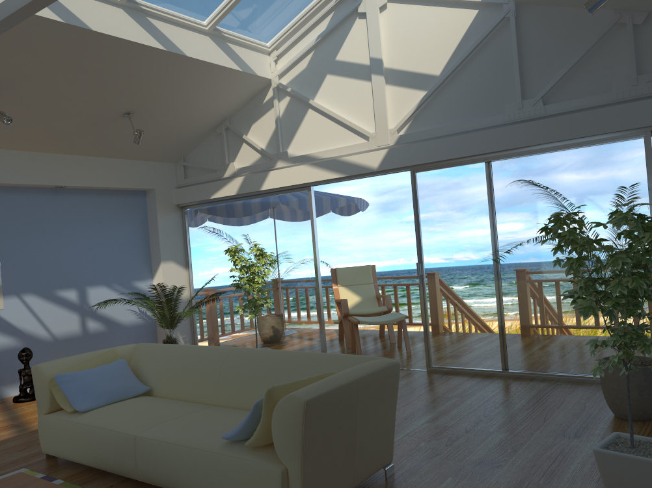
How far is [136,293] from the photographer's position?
22.4 ft

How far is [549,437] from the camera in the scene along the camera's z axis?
3570 millimetres

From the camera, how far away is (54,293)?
21.2 feet

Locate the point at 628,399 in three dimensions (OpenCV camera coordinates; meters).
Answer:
(1.43, 0.74, 2.73)

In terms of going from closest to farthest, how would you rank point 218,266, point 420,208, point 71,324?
point 420,208 < point 71,324 < point 218,266

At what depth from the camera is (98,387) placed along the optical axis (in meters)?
3.86

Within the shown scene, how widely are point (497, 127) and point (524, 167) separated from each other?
45 cm

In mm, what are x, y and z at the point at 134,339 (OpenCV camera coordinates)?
(-2398, 1197, 7230)

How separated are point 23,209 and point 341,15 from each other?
157 inches

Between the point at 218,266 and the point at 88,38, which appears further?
the point at 218,266

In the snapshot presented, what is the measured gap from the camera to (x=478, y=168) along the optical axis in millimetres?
5218

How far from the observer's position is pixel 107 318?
22.8 ft

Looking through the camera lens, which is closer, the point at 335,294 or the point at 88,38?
the point at 88,38

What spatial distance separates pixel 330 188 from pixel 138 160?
6.06 metres

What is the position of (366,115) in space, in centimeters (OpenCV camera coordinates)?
(42, -132, 593)

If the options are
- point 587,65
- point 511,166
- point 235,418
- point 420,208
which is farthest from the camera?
point 420,208

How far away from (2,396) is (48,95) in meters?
3.10

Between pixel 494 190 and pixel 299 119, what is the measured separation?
240 cm

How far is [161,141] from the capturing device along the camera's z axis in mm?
6988

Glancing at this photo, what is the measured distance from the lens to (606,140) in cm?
456

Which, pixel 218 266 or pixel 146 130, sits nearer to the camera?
pixel 146 130

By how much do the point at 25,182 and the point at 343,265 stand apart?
764cm

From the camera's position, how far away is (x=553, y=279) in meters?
4.88
